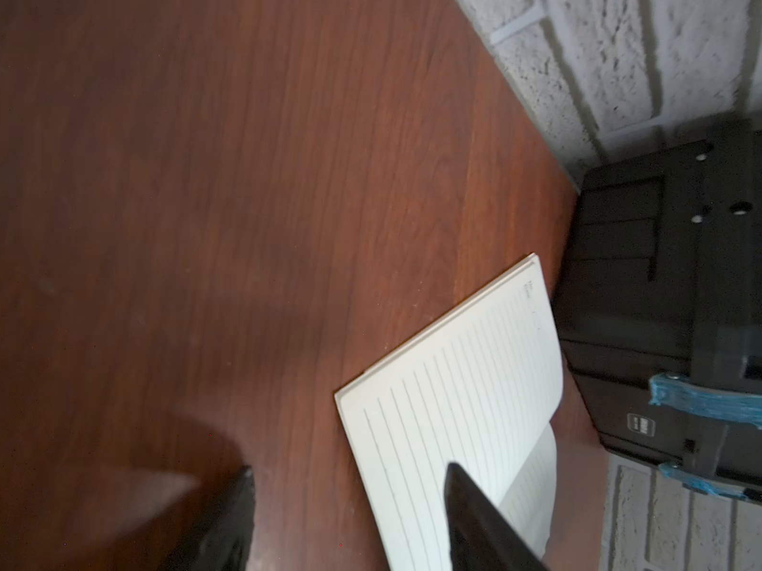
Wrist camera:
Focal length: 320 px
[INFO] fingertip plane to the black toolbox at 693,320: 121 millimeters
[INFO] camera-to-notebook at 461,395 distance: 180 millimeters
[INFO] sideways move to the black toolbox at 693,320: 229 millimeters right
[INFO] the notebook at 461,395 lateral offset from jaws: 61 millimeters right
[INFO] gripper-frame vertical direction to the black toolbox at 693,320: down
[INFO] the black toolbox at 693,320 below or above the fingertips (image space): above
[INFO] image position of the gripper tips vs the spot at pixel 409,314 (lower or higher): lower
